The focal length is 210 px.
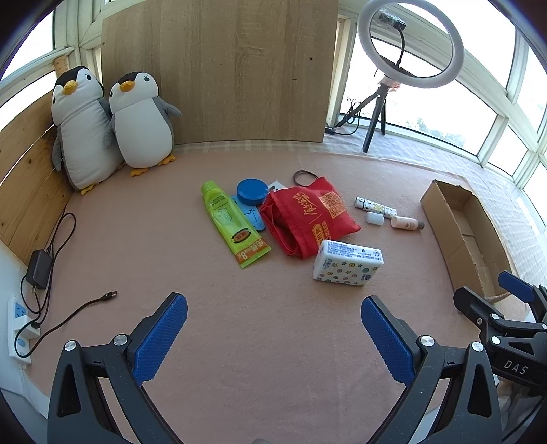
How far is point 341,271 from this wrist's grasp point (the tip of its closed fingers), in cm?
13.3

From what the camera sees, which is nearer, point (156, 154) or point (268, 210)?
point (268, 210)

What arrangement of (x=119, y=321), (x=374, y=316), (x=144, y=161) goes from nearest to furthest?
(x=374, y=316) → (x=119, y=321) → (x=144, y=161)

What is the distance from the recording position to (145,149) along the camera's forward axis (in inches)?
13.31

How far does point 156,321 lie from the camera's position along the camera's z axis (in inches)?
2.97

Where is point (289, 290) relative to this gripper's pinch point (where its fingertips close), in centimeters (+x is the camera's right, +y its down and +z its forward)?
(1.8, 3.6, 12.6)

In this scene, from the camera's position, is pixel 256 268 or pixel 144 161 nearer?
pixel 256 268

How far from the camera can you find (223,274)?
26.3 cm

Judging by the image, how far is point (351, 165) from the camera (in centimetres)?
42.8

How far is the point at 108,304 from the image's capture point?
0.703 ft

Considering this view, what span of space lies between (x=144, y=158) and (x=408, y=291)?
0.530m

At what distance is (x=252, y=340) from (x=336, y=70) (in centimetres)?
60.8

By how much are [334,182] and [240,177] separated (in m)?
0.178

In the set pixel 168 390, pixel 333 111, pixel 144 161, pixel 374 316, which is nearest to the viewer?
pixel 374 316

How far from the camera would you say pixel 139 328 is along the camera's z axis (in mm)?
69

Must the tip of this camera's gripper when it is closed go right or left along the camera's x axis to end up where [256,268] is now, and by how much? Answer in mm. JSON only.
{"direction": "left", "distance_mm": 24}

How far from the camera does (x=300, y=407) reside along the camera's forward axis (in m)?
0.169

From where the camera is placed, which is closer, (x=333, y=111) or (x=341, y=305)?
(x=341, y=305)

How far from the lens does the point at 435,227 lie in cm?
32.3

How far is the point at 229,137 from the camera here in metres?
0.454

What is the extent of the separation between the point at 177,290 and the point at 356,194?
0.339 metres

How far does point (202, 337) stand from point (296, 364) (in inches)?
4.35

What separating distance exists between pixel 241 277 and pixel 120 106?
0.386m

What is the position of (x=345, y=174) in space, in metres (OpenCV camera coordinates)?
(0.147, -0.122, 0.407)

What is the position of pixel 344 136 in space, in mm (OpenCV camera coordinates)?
(195, -268, 520)

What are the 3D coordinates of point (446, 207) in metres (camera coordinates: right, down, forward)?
(0.313, -0.047, 0.288)

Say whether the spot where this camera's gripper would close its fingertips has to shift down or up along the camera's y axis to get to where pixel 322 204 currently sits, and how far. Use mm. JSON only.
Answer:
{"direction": "up", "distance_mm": 74}
